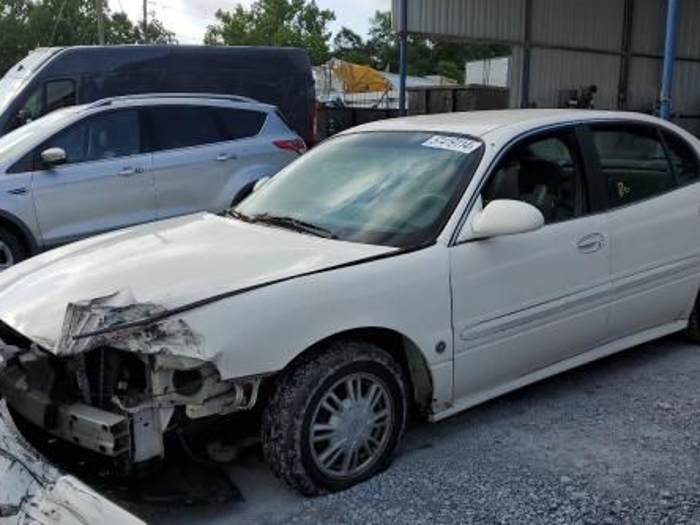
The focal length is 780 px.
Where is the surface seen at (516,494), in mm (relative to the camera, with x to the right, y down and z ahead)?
(693, 965, 3212)

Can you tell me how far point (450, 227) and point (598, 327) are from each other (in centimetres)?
120

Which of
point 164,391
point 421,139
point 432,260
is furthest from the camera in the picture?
point 421,139

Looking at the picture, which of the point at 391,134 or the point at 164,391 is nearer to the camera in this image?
the point at 164,391

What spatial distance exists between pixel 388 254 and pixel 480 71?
33.8 m

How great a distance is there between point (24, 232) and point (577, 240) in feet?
15.6

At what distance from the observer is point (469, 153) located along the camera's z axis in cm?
383

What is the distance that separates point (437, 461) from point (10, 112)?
802 cm

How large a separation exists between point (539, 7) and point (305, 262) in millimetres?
17484

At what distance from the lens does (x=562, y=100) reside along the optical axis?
2001 cm

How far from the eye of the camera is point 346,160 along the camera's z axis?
4245mm

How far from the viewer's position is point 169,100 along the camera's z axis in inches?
302

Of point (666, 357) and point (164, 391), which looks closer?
point (164, 391)

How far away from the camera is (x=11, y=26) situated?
56107mm

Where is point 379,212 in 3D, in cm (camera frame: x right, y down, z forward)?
(14, -24, 370)

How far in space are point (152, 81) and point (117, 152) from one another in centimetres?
381

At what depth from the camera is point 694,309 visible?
16.2 ft

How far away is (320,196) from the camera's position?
4025 mm

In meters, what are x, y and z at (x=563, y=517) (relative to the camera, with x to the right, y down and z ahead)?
(0.84, 1.00, 3.01)

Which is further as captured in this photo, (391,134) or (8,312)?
(391,134)

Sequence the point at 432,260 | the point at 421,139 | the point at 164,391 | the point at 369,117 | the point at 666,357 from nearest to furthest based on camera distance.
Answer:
1. the point at 164,391
2. the point at 432,260
3. the point at 421,139
4. the point at 666,357
5. the point at 369,117

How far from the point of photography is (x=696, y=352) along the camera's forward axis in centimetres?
495

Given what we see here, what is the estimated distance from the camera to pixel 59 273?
338 cm
